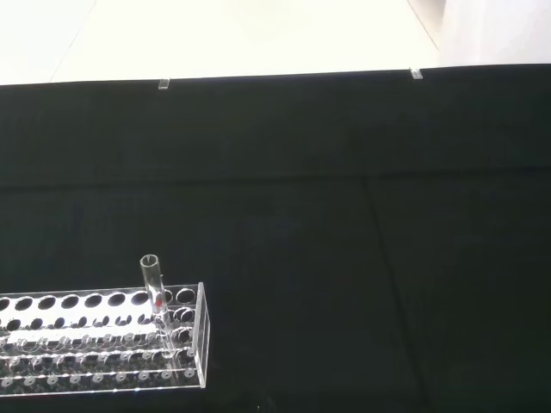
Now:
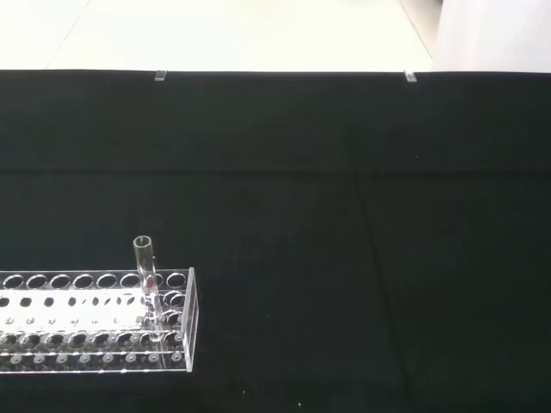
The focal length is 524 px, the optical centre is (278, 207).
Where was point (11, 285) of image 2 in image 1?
[22, 306]
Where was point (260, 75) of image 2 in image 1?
[263, 79]
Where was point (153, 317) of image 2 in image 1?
[164, 334]
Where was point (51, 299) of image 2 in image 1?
[62, 319]
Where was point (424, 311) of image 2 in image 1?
[438, 317]
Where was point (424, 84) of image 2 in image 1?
[430, 81]
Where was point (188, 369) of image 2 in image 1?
[202, 385]
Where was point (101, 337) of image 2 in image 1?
[113, 356]
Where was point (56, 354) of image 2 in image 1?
[69, 376]
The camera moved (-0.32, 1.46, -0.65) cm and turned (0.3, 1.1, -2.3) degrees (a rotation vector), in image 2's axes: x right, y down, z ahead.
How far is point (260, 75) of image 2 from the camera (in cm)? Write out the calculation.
Match in image 1: (263, 79)
Lens distortion: small
With the camera's turn undone = (263, 79) rotated by (-0.3, -1.1, 2.3) degrees = (258, 81)
Shift in y = 81 - 75 = 6 px, too small to triangulate
Estimated depth ≈ 105.9 cm
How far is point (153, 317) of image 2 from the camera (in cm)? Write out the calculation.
Match in image 1: (164, 334)
Lens distortion: small
With the camera's turn undone = (164, 334) rotated by (-0.3, -1.1, 2.3) degrees = (148, 333)
Shift in y = 333 - 317 = 16 px
Pixels from centre = 333 - 207 = 126 px
Depth = (focal length × move down - pixels from centre × move ahead) / shift = (524 × 1.46 - 126 × (-0.65)) / 16 = (765.04 - (-81.9)) / 16 = 846.94 / 16 = 52.9 cm
